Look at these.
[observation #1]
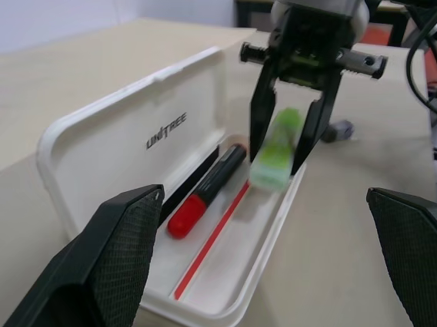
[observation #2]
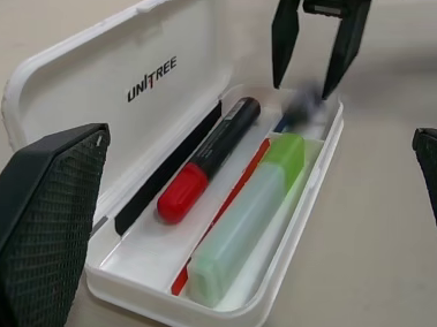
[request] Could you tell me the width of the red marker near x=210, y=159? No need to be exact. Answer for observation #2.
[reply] 2 cm
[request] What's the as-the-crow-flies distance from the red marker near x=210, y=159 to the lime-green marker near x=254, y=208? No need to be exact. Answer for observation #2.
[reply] 5 cm
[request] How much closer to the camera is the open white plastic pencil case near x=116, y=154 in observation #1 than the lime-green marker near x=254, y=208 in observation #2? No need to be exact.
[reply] 4 cm
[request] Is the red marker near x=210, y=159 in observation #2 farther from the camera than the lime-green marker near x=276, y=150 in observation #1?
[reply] Yes
